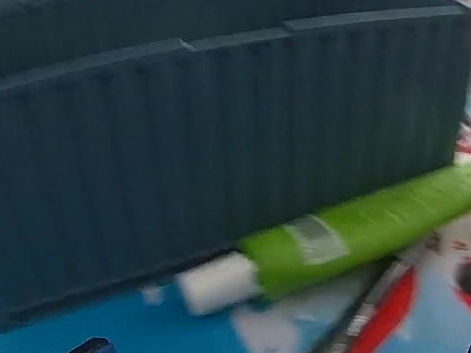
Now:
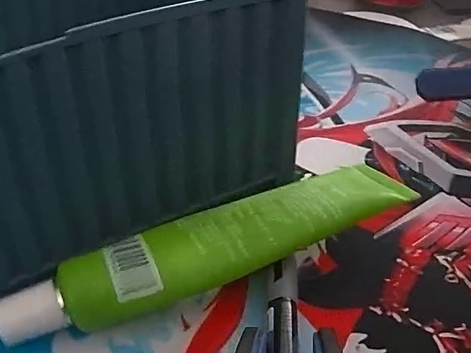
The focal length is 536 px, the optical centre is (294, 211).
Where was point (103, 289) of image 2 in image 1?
[292, 265]
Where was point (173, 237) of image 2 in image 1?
[356, 224]
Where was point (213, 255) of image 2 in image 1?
[393, 243]
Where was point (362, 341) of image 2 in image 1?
out of view
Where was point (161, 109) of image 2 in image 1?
[354, 107]
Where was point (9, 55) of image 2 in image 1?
[234, 40]
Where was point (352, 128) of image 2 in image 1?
out of view
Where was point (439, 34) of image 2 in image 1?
out of view
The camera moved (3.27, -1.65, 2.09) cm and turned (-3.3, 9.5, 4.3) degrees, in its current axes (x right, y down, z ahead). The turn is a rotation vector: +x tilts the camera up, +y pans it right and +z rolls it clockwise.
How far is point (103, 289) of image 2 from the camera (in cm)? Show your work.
Match in image 1: (292, 265)
Lens distortion: too large to triangulate
Estimated depth ≈ 17.1 cm
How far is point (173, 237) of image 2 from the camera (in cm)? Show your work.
Match in image 1: (356, 224)
Lens distortion: small
Without the rotation = (356, 224) rotated by (3.3, -9.5, -4.3) degrees = (267, 192)
Disparity in x = 267 − 173 = 94 px
Pixels from centre = 267 − 294 = -27 px
Depth = (focal length × move right − pixels from centre × move ahead) ÷ disparity = (536 × 3.27 − (-27) × 2.09) ÷ 94 = (1752.72 − (-56.43)) ÷ 94 = 1809.15 ÷ 94 = 19.2 cm
